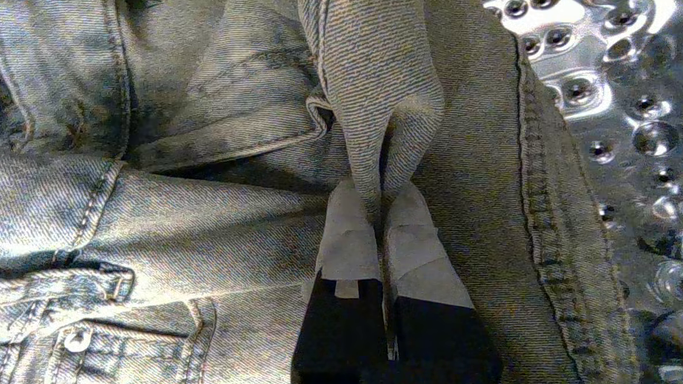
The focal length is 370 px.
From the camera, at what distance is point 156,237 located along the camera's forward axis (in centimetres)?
15.1

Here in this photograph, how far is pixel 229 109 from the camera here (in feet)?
0.636

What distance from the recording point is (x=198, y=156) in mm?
190

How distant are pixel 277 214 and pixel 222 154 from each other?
0.162 feet

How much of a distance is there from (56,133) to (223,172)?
9.4 cm

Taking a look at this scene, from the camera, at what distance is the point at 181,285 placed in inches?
5.95

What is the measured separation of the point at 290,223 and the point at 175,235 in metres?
0.047

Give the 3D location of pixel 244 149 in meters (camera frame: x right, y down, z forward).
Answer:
(-0.048, -0.021, 0.185)

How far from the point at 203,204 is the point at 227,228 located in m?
0.014

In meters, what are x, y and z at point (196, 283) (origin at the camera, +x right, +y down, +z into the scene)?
(-0.060, 0.038, 0.151)

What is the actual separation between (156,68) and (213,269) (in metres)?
0.126

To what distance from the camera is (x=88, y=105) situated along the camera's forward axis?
201 mm

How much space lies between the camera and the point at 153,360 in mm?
152

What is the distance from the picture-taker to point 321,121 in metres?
0.174

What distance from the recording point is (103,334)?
15.5 cm

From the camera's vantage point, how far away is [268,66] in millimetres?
182

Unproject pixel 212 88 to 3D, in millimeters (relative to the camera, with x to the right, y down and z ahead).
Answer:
(-69, -55, 197)
